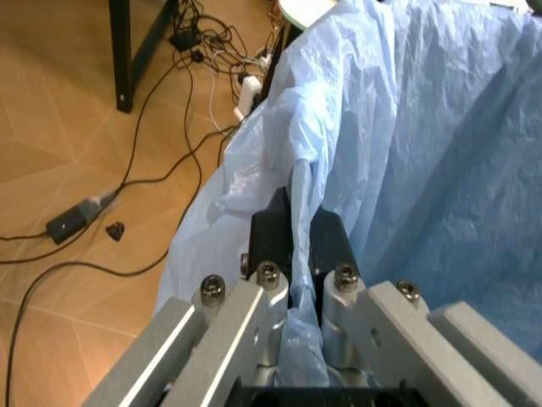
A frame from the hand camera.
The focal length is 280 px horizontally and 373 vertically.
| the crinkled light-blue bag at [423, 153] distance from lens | 172 millimeters |
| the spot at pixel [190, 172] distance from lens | 1116 millimeters |
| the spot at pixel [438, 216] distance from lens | 189 millimeters |
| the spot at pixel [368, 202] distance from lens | 177 millimeters |
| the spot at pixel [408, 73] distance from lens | 156 millimeters |
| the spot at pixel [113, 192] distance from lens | 960 millimeters |
